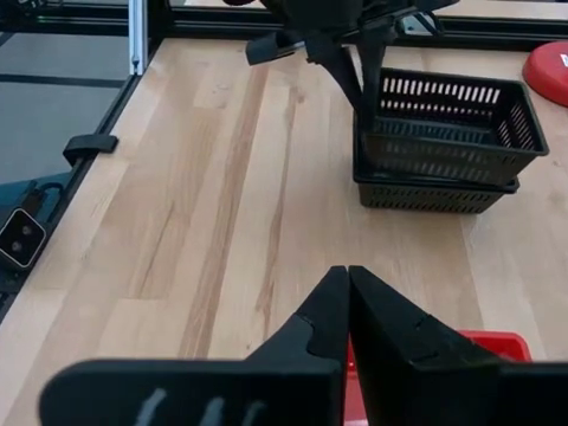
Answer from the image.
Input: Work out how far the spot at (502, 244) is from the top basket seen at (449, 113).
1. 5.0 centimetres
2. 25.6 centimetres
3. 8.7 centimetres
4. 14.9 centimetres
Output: 4.
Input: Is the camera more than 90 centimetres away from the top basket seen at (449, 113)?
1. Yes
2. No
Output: 2.
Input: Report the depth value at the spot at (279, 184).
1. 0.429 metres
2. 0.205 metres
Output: 1.
